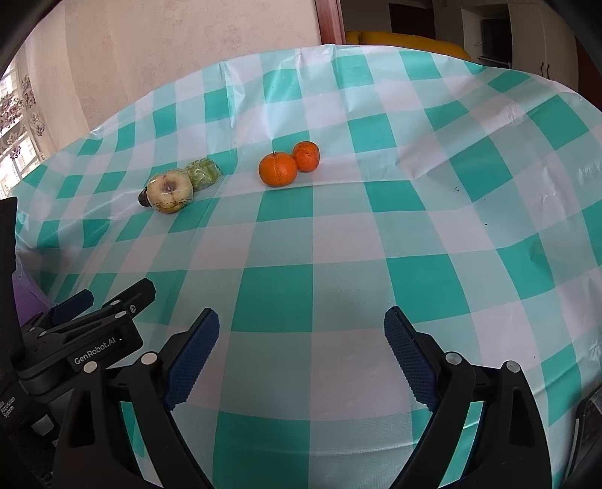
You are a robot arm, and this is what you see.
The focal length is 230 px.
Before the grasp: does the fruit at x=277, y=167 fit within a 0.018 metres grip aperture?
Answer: no
